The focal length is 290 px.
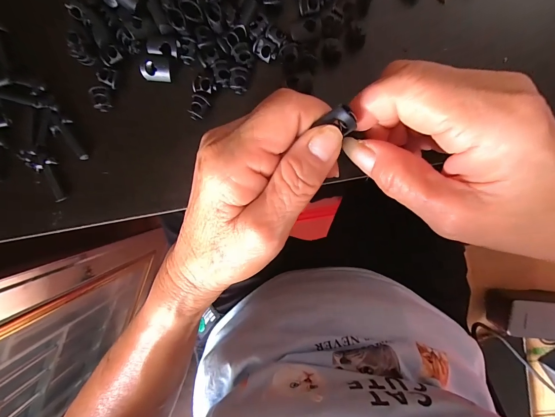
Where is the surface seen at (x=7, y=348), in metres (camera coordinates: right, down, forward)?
(-0.403, 0.209, 0.426)

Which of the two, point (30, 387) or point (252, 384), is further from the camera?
point (30, 387)

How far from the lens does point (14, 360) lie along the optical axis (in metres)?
0.456

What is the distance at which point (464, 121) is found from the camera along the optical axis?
4.25 inches

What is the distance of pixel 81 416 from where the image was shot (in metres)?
0.201

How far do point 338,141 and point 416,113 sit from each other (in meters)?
0.033

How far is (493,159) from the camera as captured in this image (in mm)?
108

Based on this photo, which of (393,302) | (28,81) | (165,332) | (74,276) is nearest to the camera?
(165,332)

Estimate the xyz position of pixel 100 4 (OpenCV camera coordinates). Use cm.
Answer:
(-11.6, -13.4, 18.8)

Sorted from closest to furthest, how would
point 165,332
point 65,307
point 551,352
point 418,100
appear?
point 418,100, point 165,332, point 551,352, point 65,307

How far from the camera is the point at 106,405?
18.9cm

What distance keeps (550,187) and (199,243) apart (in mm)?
153

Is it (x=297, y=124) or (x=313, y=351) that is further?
(x=313, y=351)

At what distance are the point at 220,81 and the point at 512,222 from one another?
0.177 meters

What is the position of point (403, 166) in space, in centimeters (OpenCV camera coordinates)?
(6.0, -2.0, 13.5)

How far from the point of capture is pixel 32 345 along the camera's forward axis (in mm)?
482

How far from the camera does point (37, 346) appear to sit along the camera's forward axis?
495 mm

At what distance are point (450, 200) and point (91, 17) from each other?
0.790 ft

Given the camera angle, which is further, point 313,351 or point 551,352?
point 551,352

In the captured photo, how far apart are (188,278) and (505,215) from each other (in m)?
0.154

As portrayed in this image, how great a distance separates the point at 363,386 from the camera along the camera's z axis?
8.40 inches

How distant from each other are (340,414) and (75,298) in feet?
1.846

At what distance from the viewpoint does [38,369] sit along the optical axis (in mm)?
546
